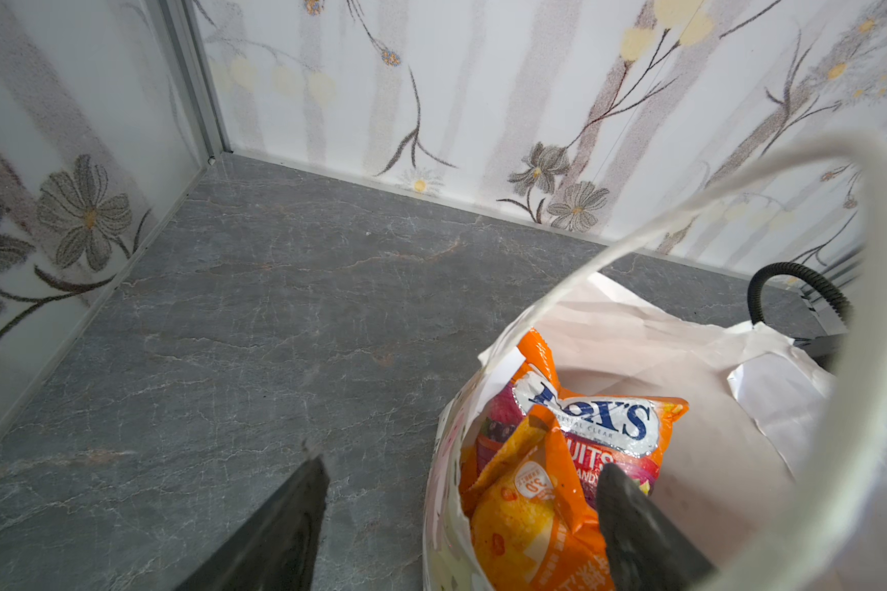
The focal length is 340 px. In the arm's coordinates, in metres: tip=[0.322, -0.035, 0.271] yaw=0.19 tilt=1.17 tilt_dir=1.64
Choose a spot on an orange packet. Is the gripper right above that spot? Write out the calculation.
Orange packet: at (527, 530)
Spot straight below the gripper: (371, 548)
Gap right in the image ≈ 0.051 m
Gap up in the image ≈ -0.004 m
Image right, in the arm's axes = (cos(yaw), sin(yaw)) = (cos(0.19), sin(0.19)) = (0.982, 0.189)
Image up, in the arm's axes = (-sin(yaw), cos(yaw)) = (-0.189, 0.982)
Move = gap right · image right + gap up · image up = 0.051 · (0.982, 0.189) + (-0.004) · (-0.189, 0.982) = (0.051, 0.006) m
Target = tip + move = (0.322, -0.035) + (0.051, 0.006) = (0.373, -0.029) m
Length of the move = √(0.051² + 0.006²) = 0.051 m
Lined up (within 0.02 m)? 0.051 ≥ 0.02, so no
